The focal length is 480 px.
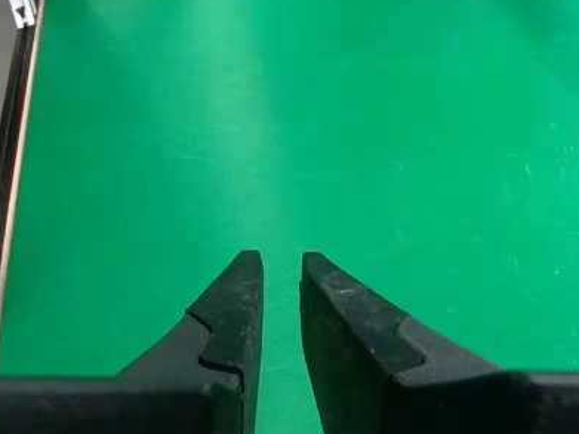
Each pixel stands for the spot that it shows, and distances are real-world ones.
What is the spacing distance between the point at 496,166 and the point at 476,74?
0.08 m

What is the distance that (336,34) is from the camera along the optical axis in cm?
40.1

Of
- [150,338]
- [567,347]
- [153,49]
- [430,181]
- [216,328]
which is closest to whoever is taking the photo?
[216,328]

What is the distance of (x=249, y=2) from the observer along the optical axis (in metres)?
0.44

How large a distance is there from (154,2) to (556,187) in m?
0.39

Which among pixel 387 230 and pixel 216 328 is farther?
pixel 387 230

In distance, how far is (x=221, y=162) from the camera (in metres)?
0.34

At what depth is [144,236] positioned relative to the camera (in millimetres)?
320

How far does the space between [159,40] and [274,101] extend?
14.3cm

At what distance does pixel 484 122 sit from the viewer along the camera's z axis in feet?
1.11

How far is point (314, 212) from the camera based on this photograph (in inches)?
12.42

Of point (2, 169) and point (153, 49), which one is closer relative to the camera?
point (2, 169)

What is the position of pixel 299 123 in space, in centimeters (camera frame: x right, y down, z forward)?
(0.7, -6.9, 35.5)

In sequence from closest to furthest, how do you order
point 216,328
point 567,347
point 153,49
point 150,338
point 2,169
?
point 216,328, point 567,347, point 150,338, point 2,169, point 153,49

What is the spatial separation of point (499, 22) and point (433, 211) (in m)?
0.18

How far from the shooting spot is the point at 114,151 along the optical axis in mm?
363

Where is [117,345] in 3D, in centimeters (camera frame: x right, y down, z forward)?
(-10.3, 7.7, 28.3)

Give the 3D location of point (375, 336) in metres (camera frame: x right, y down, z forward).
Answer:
(0.012, 0.017, 0.071)

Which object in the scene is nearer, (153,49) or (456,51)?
(456,51)

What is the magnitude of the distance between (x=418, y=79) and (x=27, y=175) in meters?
0.31

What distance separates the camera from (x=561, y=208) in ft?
0.98

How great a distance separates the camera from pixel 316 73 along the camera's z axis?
15.00 inches

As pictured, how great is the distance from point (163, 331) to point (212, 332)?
0.23m
